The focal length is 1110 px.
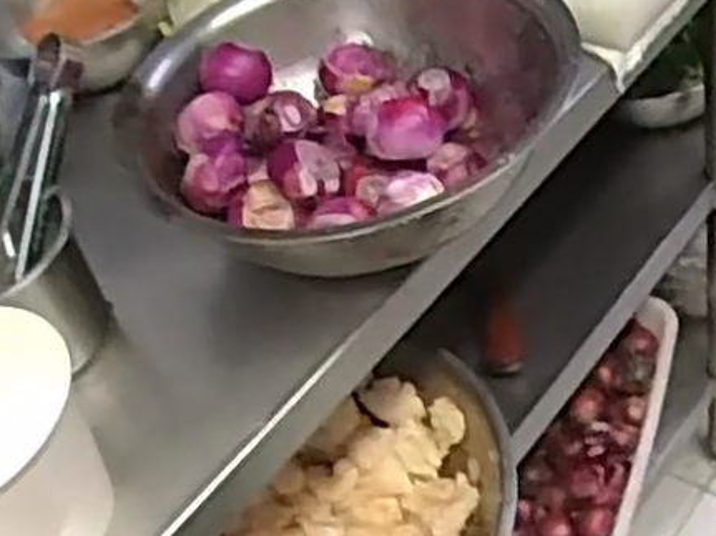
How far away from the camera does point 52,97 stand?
2.199 ft

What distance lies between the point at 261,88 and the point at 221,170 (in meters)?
0.103

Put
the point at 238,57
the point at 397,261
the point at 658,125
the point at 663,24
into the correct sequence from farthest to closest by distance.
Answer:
the point at 658,125, the point at 663,24, the point at 238,57, the point at 397,261

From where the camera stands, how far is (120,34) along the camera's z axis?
2.803ft

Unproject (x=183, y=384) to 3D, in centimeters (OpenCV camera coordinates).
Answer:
(-11.9, 7.9, 77.1)

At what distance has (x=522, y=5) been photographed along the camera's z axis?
73.0 cm

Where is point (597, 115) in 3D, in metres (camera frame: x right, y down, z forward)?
(0.179, -0.114, 0.817)

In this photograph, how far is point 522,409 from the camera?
103.8 centimetres

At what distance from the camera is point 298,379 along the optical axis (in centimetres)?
65.4

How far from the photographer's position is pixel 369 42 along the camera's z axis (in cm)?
80.6

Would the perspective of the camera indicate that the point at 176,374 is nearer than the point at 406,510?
Yes

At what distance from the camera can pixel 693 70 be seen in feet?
4.040

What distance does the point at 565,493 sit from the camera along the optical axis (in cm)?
124.9

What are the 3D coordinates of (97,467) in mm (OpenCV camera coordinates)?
(-142, 109, 620)

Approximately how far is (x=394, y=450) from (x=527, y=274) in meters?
0.268

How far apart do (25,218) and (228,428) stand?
0.187 meters

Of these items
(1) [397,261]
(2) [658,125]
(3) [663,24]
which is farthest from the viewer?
(2) [658,125]

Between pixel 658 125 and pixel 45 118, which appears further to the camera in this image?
pixel 658 125

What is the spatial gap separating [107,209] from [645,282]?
1.857 ft

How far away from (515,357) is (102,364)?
461 millimetres

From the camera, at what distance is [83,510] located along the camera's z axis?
0.599 m

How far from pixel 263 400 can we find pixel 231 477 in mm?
48

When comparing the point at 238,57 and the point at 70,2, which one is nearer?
the point at 238,57
